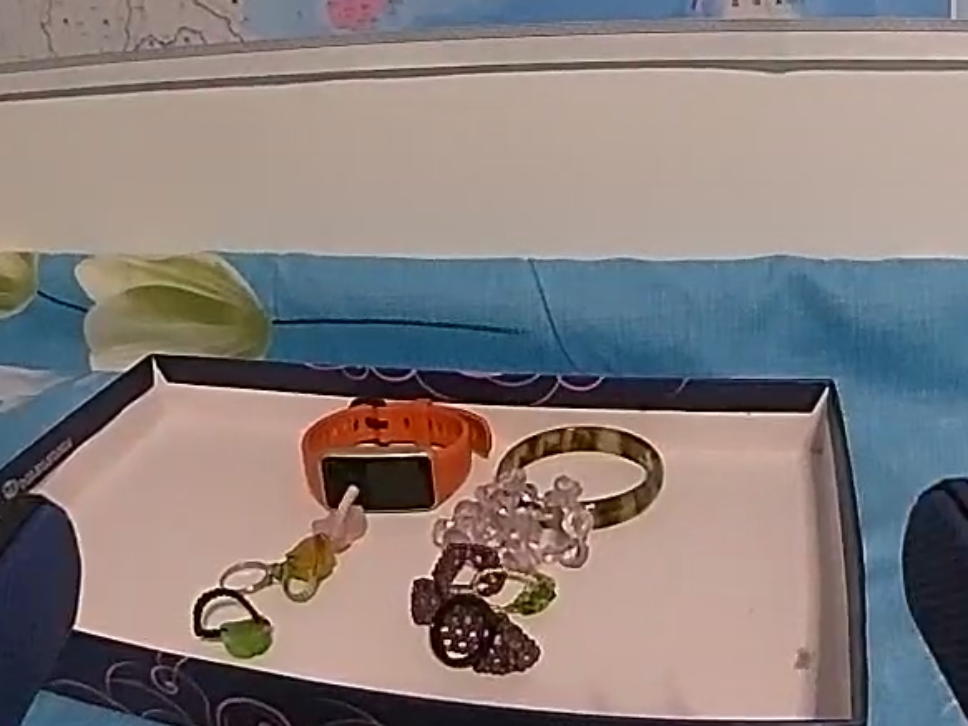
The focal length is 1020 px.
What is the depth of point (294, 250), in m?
0.528
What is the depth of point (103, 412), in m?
0.408
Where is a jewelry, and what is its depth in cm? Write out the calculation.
Position in the image: (400, 459)
Edge pixels: (300, 452), (478, 459)
Apparent size = √((478 − 300)² + (459 − 452)²) = 178 px
Actual size ≈ 6.6 cm
Depth = focal length × actual size / apparent size = 1020 × 6.6 / 178 = 37.8 cm
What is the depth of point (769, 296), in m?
0.453
